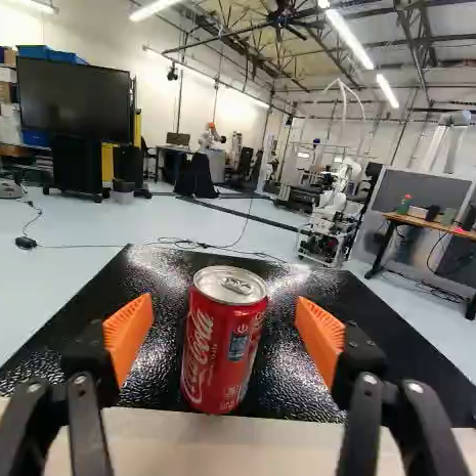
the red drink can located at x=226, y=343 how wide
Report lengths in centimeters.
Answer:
Approximately 5.3 centimeters.
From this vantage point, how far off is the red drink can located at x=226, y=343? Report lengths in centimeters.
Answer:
It's 16.2 centimeters away.
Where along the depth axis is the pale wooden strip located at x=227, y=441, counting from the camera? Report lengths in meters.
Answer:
I'd say 0.174 meters.
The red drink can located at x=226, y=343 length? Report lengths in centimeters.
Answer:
11.4 centimeters or so.
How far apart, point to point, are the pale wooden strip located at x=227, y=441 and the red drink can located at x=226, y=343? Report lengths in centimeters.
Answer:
Roughly 7.5 centimeters.
